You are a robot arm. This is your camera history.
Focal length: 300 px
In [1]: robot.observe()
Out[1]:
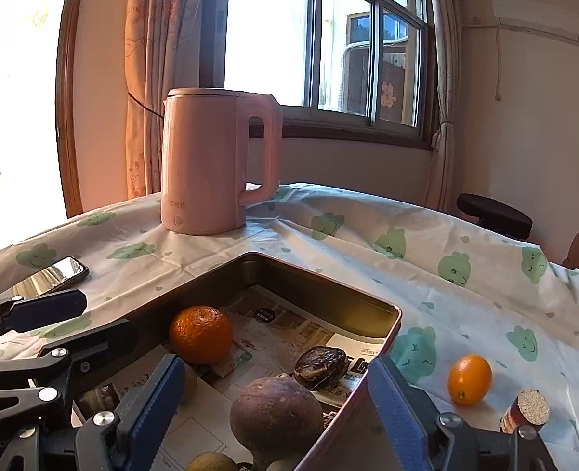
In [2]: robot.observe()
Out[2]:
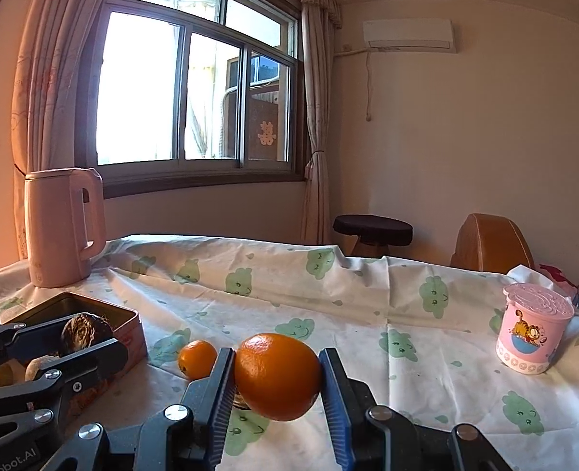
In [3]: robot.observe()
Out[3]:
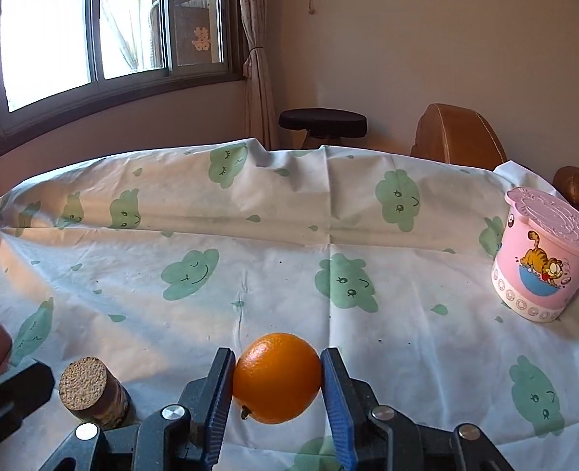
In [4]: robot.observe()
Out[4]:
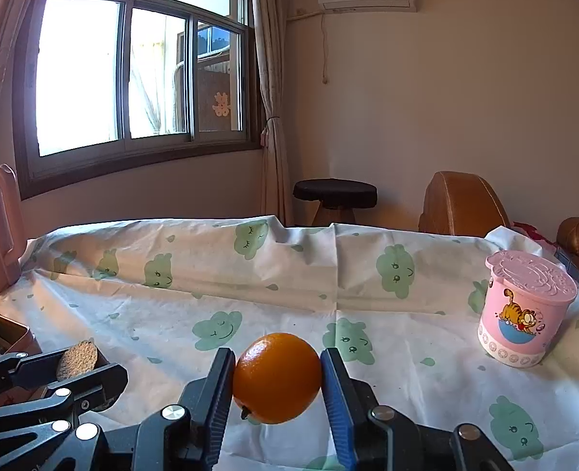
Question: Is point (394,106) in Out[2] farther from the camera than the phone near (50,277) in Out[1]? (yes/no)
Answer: yes

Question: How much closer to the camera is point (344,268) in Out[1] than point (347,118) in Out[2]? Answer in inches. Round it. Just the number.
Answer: 86

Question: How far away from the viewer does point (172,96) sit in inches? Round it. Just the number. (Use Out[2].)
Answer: 57

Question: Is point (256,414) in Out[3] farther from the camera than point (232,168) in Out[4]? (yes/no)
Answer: no

